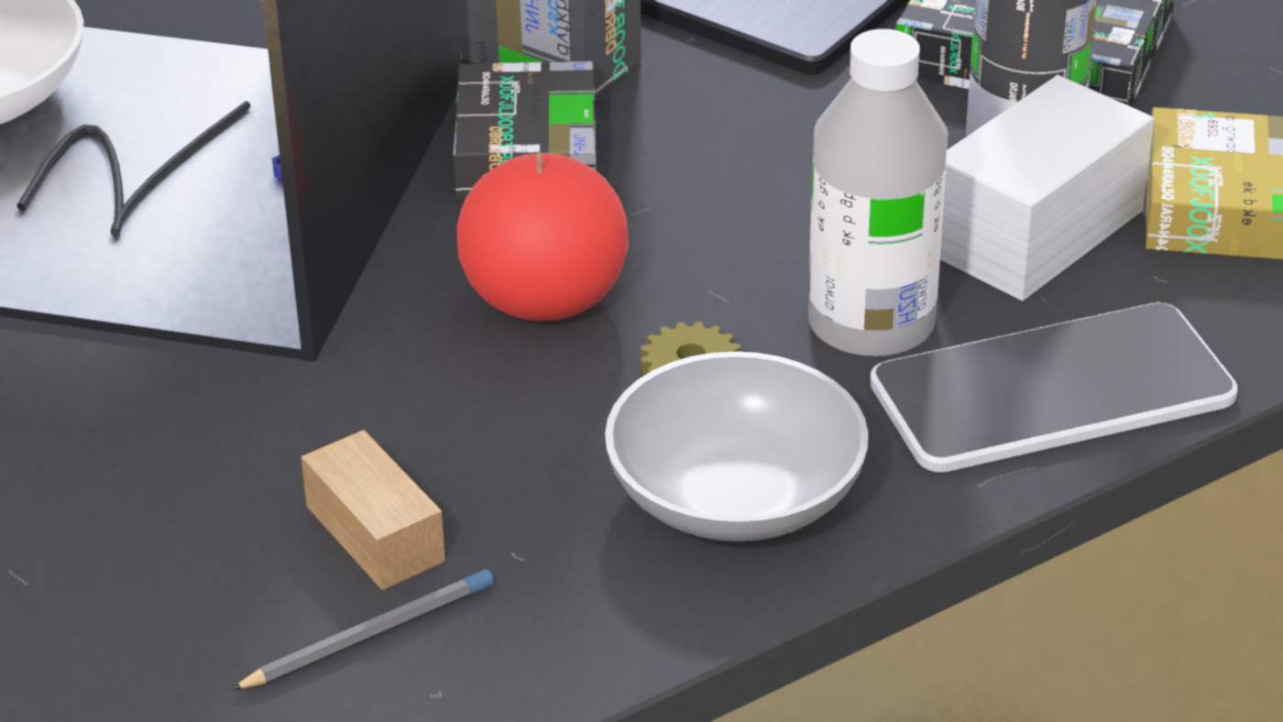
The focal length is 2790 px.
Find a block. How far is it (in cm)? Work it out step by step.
Position in the image: (373, 509)
Edges: (320, 449), (428, 568)
Apparent size = sqrt((428 - 320)**2 + (568 - 449)**2) = 161 px
Actual size ~ 7.2 cm
Distance from the camera = focal length * actual size / apparent size = 2790 * 7.2 / 161 = 124.8 cm
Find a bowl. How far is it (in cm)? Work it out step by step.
Position in the image: (736, 444)
Edges: (607, 446), (866, 446)
Apparent size = 866 - 607 = 259 px
Actual size ~ 11.2 cm
Distance from the camera = focal length * actual size / apparent size = 2790 * 11.2 / 259 = 120.6 cm
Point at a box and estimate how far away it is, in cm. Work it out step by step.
Position in the image: (521, 115)
Edges: (456, 131), (594, 129)
Apparent size = sqrt((594 - 456)**2 + (131 - 129)**2) = 138 px
Actual size ~ 7.0 cm
Distance from the camera = focal length * actual size / apparent size = 2790 * 7.0 / 138 = 141.5 cm
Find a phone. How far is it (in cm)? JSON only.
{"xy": [1051, 387], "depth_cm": 126.7}
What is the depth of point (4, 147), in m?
1.432
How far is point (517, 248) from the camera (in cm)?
127.5
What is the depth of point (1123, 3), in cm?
147.8
